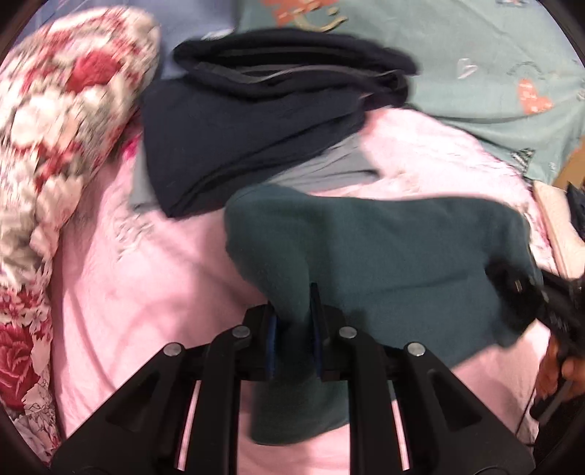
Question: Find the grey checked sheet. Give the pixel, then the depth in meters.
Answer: I don't see any grey checked sheet in this image.

Question: Give a pixel on the dark green fleece pants, and its distance along the optical axis in meters.
Answer: (384, 249), 0.148 metres

Question: Looking at this photo, what's the depth of the pink bed sheet at (146, 300)?
Answer: approx. 0.136 metres

